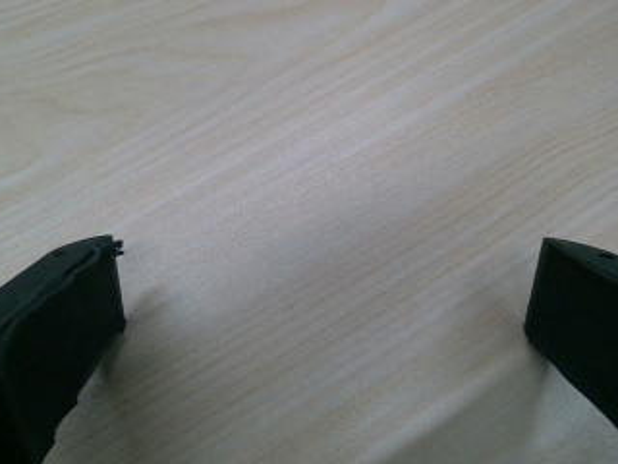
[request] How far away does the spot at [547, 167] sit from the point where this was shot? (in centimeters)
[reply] About 12.0 centimeters
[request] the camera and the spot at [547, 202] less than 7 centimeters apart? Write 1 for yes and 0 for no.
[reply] 0
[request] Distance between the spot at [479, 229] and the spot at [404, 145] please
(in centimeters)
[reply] About 3.1 centimeters
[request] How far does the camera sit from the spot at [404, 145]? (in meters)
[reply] About 0.122 meters
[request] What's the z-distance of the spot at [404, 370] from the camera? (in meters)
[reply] About 0.095 meters
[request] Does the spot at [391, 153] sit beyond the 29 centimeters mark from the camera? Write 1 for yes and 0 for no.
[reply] 0
